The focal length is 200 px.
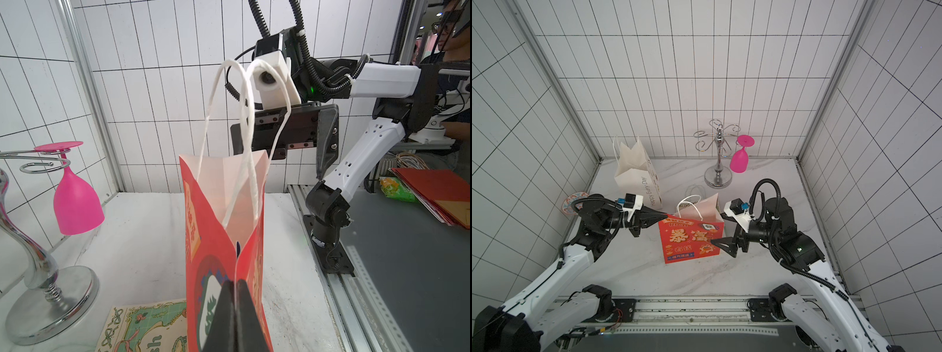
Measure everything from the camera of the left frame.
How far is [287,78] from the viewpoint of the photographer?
23.0 centimetres

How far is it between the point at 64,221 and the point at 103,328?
202mm

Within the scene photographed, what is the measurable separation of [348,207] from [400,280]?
169mm

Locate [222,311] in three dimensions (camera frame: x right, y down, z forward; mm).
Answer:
(-5, 48, 75)

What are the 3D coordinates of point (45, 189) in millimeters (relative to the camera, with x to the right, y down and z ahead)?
(-530, 36, 536)

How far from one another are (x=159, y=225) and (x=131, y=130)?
36.7 centimetres

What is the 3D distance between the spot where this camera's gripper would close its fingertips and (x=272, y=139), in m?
0.235

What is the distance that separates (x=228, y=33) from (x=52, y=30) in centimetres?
51.0

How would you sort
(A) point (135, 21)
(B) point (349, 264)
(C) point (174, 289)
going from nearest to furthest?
1. (C) point (174, 289)
2. (B) point (349, 264)
3. (A) point (135, 21)

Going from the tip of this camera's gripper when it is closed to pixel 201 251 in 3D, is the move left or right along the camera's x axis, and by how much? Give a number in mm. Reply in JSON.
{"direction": "left", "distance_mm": 18}

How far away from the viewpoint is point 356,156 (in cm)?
46.6

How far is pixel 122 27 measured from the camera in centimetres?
60.7

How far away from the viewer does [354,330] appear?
35.2cm

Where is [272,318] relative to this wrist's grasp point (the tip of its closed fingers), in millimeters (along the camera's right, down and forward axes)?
(71, 198, 277)

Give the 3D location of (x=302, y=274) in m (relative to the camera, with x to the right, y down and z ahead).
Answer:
(0.152, 0.208, 0.452)

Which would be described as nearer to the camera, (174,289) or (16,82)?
(174,289)

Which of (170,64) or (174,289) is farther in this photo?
(170,64)

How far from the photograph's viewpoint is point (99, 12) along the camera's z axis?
1.951ft

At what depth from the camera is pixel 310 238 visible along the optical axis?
540 millimetres

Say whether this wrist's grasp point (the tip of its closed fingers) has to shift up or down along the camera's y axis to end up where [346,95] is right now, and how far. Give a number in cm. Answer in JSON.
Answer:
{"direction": "up", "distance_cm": 18.3}

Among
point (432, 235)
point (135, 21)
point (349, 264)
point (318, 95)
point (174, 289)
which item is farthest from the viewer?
point (135, 21)

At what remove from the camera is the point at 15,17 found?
1.536 ft

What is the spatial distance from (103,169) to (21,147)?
0.929ft

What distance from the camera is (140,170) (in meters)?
0.805

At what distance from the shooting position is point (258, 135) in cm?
30.4

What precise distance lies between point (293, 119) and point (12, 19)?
2.322ft

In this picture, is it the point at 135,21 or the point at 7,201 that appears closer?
the point at 7,201
